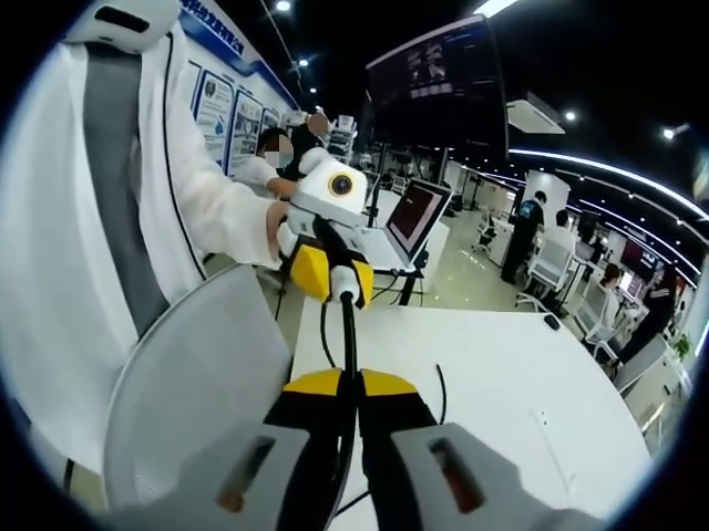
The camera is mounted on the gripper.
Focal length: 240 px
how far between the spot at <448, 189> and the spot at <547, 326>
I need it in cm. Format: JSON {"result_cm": 78.0}
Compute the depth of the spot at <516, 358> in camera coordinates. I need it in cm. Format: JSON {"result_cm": 54.9}
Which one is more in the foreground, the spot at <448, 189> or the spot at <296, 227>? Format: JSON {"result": "spot at <296, 227>"}
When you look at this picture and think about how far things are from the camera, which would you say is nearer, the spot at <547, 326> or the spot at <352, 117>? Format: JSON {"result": "spot at <547, 326>"}
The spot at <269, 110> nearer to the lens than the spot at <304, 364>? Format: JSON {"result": false}
